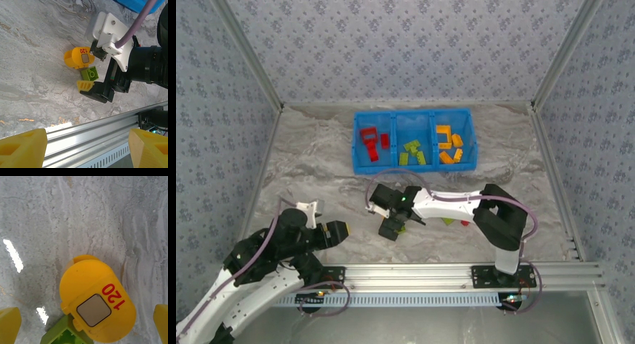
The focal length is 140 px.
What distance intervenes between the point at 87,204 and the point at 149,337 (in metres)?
0.139

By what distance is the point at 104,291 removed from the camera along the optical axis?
89 millimetres

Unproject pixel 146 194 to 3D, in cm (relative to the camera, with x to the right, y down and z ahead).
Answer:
(5.3, -5.6, 11.4)

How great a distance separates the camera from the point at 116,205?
113mm

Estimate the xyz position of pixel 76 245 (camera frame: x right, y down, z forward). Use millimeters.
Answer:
(-7, -12, 115)

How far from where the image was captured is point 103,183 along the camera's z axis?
0.359 feet

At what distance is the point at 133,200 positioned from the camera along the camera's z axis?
114mm

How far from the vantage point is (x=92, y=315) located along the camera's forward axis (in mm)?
90

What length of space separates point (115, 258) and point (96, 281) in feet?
0.132

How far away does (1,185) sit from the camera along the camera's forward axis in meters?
0.103

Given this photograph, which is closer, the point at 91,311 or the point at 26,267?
the point at 91,311

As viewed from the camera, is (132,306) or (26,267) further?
(26,267)

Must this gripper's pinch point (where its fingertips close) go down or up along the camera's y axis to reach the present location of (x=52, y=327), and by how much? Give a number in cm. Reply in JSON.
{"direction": "down", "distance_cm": 2.4}

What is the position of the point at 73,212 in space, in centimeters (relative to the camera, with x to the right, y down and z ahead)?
(-0.9, -3.8, 11.1)

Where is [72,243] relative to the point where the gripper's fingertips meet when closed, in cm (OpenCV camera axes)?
(-1.2, -4.9, 2.1)

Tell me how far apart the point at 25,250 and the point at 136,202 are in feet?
0.329

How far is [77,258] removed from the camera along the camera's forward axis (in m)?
0.113

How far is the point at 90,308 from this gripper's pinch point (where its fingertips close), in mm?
6

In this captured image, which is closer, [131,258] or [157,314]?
[157,314]

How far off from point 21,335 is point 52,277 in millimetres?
60

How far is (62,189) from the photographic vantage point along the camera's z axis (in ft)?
0.353

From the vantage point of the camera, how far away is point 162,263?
0.124 meters

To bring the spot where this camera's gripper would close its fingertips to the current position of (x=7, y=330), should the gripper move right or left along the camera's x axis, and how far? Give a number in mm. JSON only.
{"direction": "left", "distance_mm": 47}

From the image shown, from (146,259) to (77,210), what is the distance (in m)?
0.074

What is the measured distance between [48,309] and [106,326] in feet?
0.179
